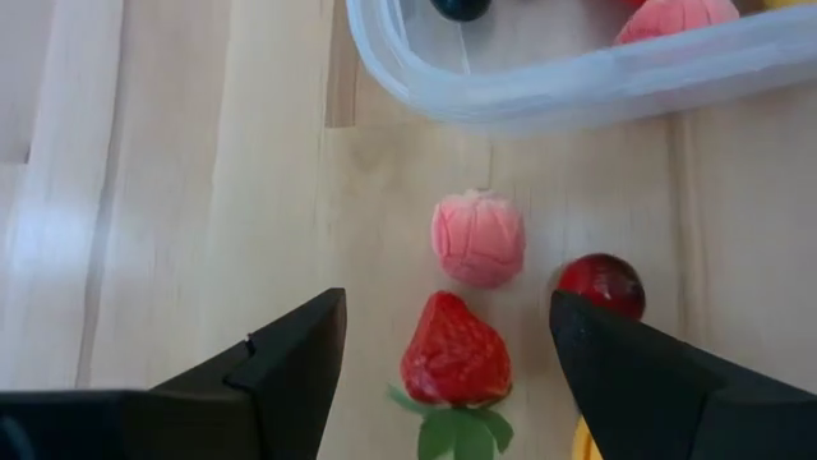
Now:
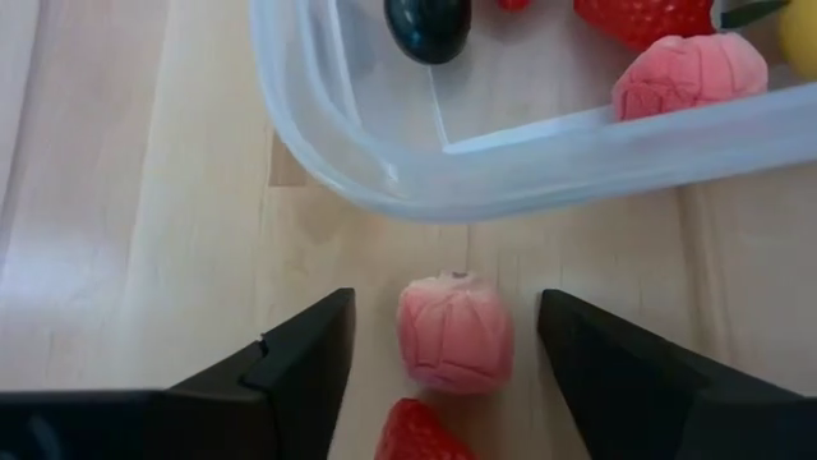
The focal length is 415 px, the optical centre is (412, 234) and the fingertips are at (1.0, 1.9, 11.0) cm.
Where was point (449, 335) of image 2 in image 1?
[474, 232]
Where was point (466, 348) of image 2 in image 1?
[487, 241]
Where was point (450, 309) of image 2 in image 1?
[475, 212]
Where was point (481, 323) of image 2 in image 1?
[499, 223]
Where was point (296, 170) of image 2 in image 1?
[347, 114]
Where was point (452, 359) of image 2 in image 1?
[476, 250]
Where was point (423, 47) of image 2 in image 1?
[455, 7]
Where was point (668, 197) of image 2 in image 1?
[659, 130]
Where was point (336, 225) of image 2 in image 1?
[381, 160]
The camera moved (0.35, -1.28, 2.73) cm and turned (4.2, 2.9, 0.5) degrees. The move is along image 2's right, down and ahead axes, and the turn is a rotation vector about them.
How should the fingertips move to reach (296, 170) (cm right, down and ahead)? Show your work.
Match in image 1: (347, 114)
Lens distortion: small
Without the rotation = (347, 114) rotated by (-4.2, -2.9, -0.5) degrees = (326, 146)
Shift in x = 326 - 296 = 30 px
Pixels from centre = 326 - 412 = -86 px
Depth = (focal length * move right - pixels from centre * move ahead) / shift = (415 * 0.35 - (-86) * 2.73) / 30 = (145.25 - (-234.78)) / 30 = 380.03 / 30 = 12.7 cm
Right of the camera = (x - centre x) * depth / focal length = (296 - 412) * 12.7 / 415 = -3.5 cm
Down from the camera = (y - centre y) * depth / focal length = (170 - 234) * 12.7 / 415 = -2.0 cm
Offset = (right, down, depth) - fingertips = (-3.5, -2.0, 12.7) - (1.0, 1.9, 11.0) = (-4.5, -3.9, 1.7) cm
Would closing now pinch that exact spot? no
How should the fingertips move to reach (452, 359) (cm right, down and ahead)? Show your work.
Match in image 1: (476, 250)
Lens distortion: small
Without the rotation = (476, 250) rotated by (-4.2, -2.9, -0.5) degrees = (455, 280)
Shift in y = 280 - 359 = -79 px
Pixels from centre = 280 - 234 = 46 px
Depth = (focal length * move down - pixels from centre * move ahead) / shift = (415 * (-1.28) - 46 * 2.73) / (-79) = (-531.2 - 125.58) / (-79) = -656.78 / (-79) = 8.3 cm
Right of the camera = (x - centre x) * depth / focal length = (452 - 412) * 8.3 / 415 = 0.8 cm
Down from the camera = (y - centre y) * depth / focal length = (359 - 234) * 8.3 / 415 = 2.5 cm
Offset = (right, down, depth) - fingertips = (0.8, 2.5, 8.3) - (1.0, 1.9, 11.0) = (-0.2, 0.6, -2.7) cm
Would closing now pinch that exact spot? maybe
